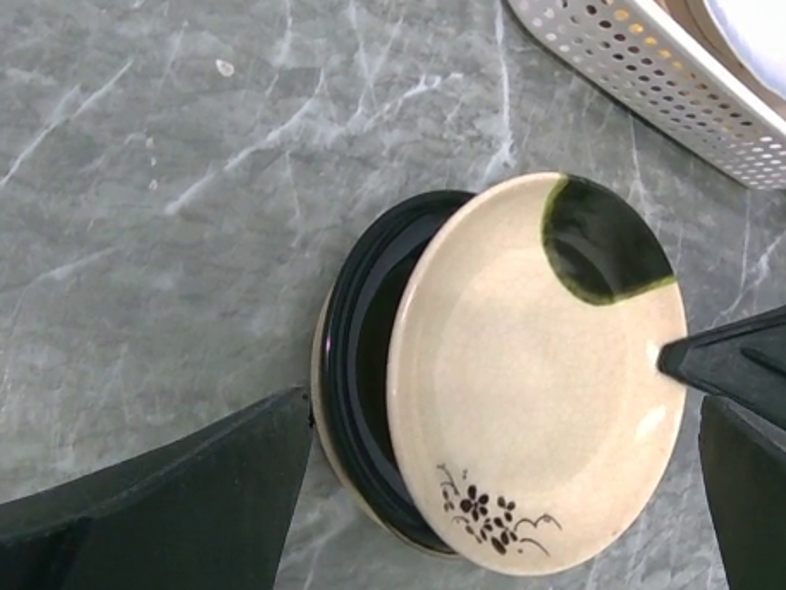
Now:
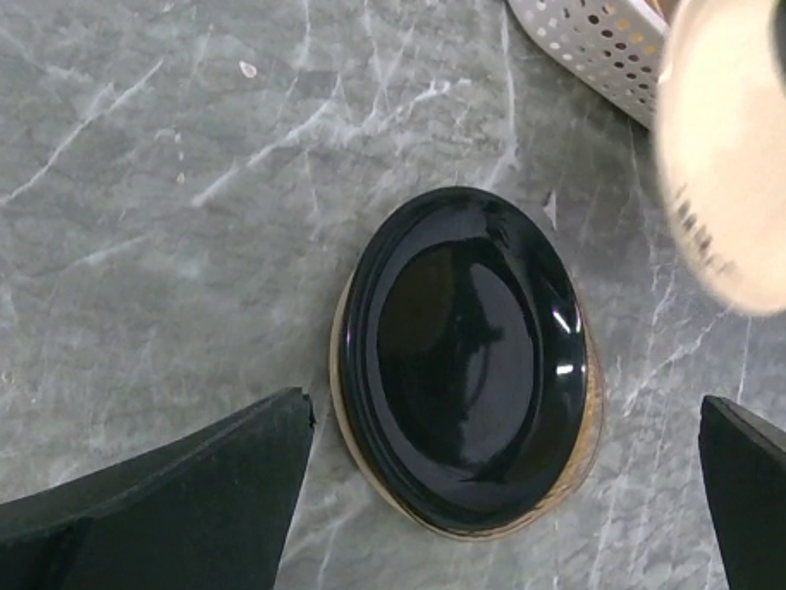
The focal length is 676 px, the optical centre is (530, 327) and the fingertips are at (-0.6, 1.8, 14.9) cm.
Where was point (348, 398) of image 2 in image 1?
[331, 410]
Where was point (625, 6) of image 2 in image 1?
out of view
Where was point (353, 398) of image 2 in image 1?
[334, 413]
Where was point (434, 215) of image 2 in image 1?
[424, 219]
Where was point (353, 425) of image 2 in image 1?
[335, 439]
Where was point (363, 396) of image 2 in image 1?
[344, 409]
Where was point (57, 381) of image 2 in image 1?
[22, 402]
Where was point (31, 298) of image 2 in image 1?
out of view
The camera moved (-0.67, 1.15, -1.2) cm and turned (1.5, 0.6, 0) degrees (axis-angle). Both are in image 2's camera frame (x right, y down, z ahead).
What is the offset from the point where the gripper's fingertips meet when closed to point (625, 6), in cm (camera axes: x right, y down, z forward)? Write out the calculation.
In image 1: out of view, so can't triangulate
Estimated depth ~ 33.4 cm
Right of the camera = (x - centre x) * depth / focal length = (625 - 530) * 33.4 / 676 = 4.7 cm
Down from the camera = (y - centre y) * depth / focal length = (6 - 327) * 33.4 / 676 = -15.9 cm
Offset = (right, down, depth) - fingertips = (4.7, -15.9, 33.4) - (-0.6, 1.8, 14.9) = (5.3, -17.7, 18.5) cm
Is that point where the fingertips would close? no
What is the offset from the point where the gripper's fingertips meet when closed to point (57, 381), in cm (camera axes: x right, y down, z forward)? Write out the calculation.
In image 1: (22, 402)
Lens distortion: small
With the camera's turn undone = (22, 402) rotated by (-1.5, -0.6, 0) degrees = (9, 421)
Disparity in x = 9 - 57 = -48 px
Pixels from centre = 9 - 530 = -521 px
Depth = (focal length * move right - pixels from centre * move ahead) / disparity = (676 * (-0.67) - (-521) * (-1.2)) / (-48) = (-452.92 - 625.2) / (-48) = -1078.12 / (-48) = 22.5 cm
Right of the camera ~ -16.0 cm
Down from the camera ~ 1.8 cm
Offset = (right, down, depth) - fingertips = (-16.0, 1.8, 22.5) - (-0.6, 1.8, 14.9) = (-15.4, 0.0, 7.6) cm
Is that point where the fingertips would close? no
